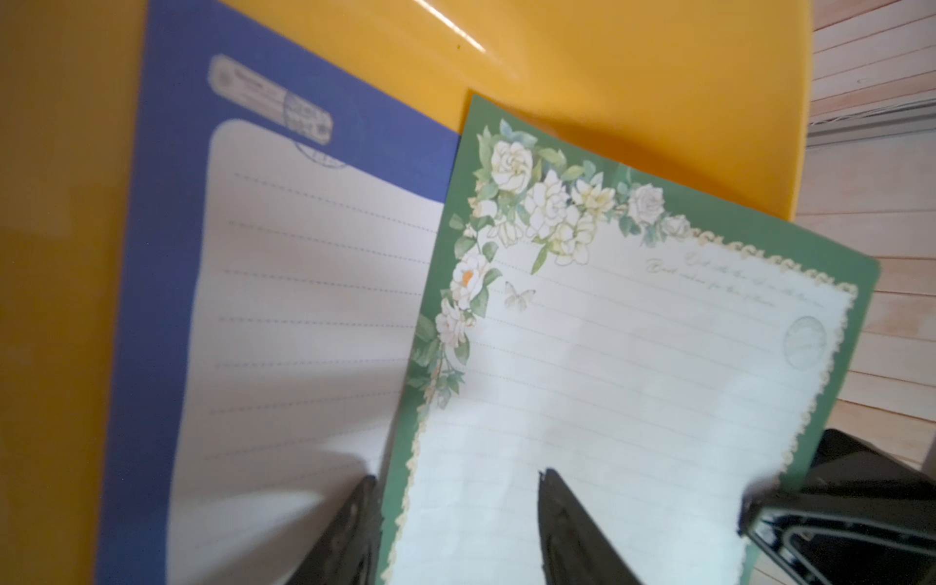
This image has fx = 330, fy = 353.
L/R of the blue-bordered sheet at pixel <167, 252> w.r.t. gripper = left
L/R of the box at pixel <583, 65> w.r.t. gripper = right
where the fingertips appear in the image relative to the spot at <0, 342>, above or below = below
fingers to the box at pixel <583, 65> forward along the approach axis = 5.6 cm
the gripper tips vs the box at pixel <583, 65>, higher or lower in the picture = lower
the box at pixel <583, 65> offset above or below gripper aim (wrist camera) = up: 10.2 cm
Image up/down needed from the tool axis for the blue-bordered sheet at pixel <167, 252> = up
